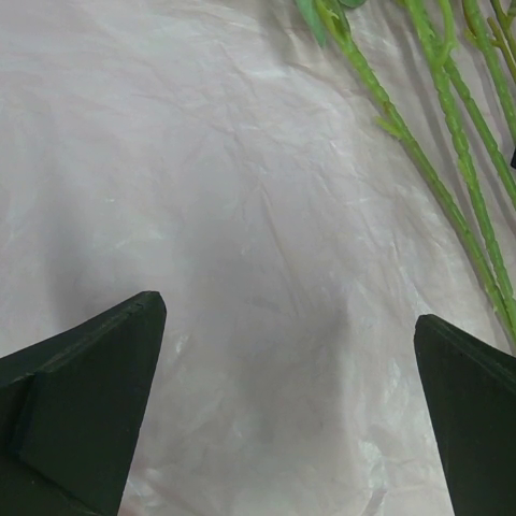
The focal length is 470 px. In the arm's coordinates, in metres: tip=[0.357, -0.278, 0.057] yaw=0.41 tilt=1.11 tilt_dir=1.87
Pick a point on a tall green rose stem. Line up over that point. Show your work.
Tall green rose stem: pixel (337, 29)
Where the gripper would land: (263, 328)
Error right in the image ≈ 0.026 m
Error up in the image ≈ 0.129 m
Image right, in the arm's axes = (cos(yaw), sin(yaw)) = (cos(0.41), sin(0.41)) = (0.917, 0.399)
Image up, in the arm's axes = (-sin(yaw), cos(yaw)) = (-0.399, 0.917)
Move = error right · image right + error up · image up = 0.026 · (0.917, 0.399) + 0.129 · (-0.399, 0.917) = (-0.028, 0.129) m
Target = tip + move = (0.357, -0.278) + (-0.028, 0.129) = (0.329, -0.149) m
Distance to move = √((-0.028)² + 0.129²) = 0.132 m
Already lined up (within 0.02 m)? 0.132 ≥ 0.02, so no
